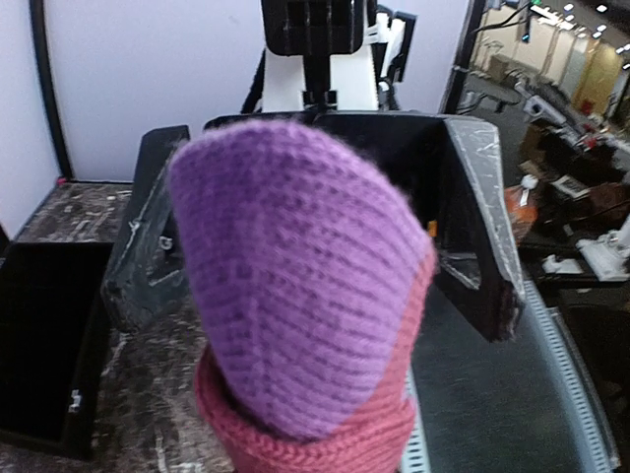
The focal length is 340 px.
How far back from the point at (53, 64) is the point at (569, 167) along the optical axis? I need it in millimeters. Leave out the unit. 1972
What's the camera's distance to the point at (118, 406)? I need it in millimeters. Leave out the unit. 386
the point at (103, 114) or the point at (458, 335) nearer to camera point at (458, 335)
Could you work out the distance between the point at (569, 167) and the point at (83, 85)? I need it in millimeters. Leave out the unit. 3717
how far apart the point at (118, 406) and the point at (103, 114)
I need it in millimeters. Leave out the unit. 708
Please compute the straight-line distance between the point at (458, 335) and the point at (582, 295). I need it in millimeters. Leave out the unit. 448
